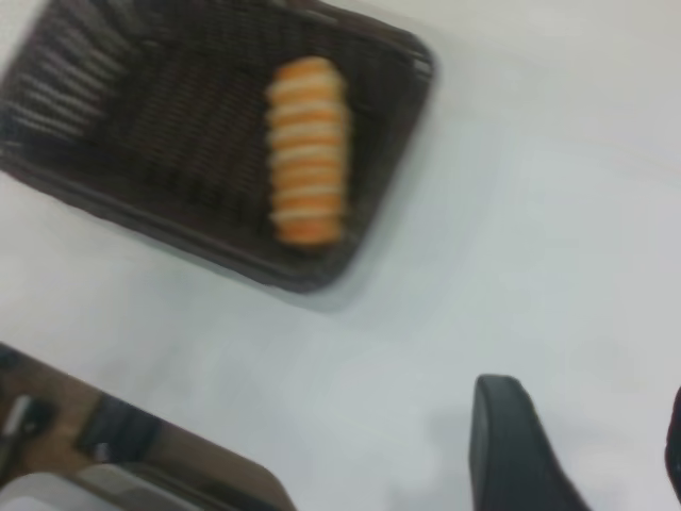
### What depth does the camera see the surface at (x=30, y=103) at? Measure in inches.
19.3 inches

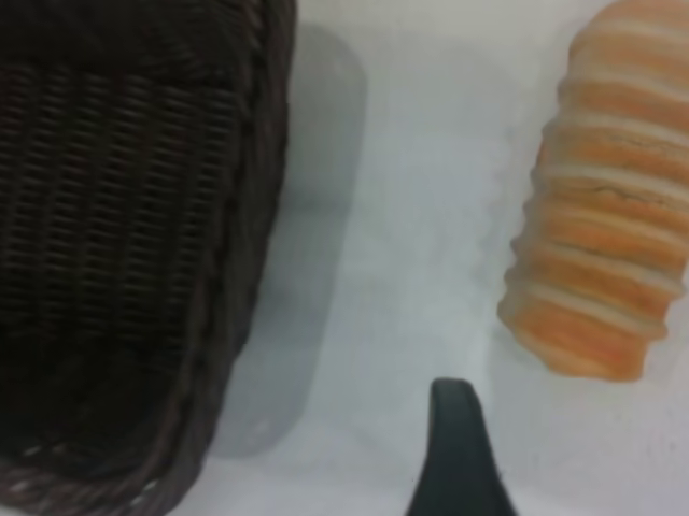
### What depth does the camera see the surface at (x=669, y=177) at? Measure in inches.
9.5 inches

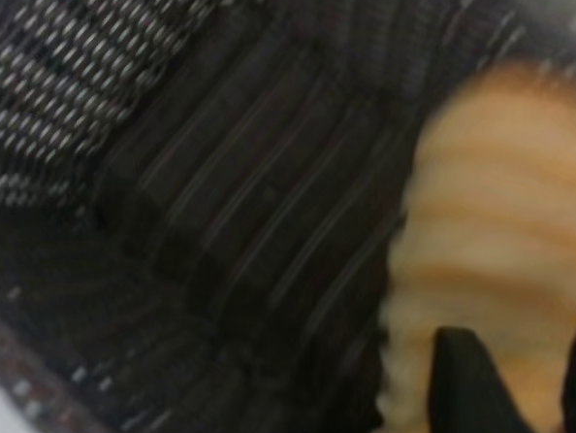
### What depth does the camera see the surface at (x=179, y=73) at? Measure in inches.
11.9 inches

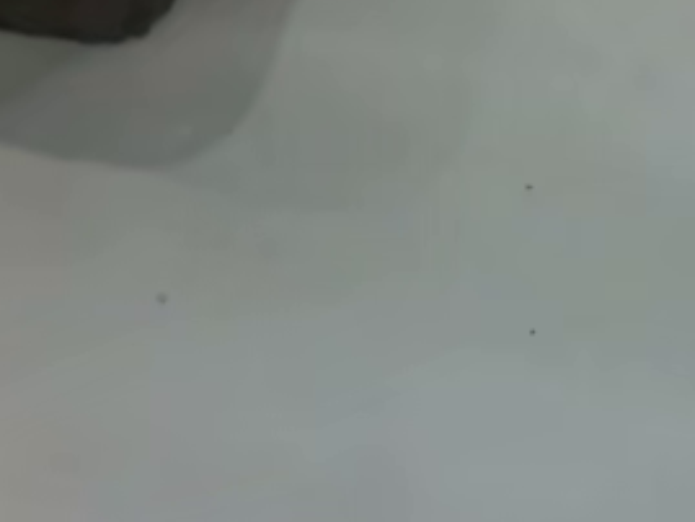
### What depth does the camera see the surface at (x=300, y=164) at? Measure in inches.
18.5 inches

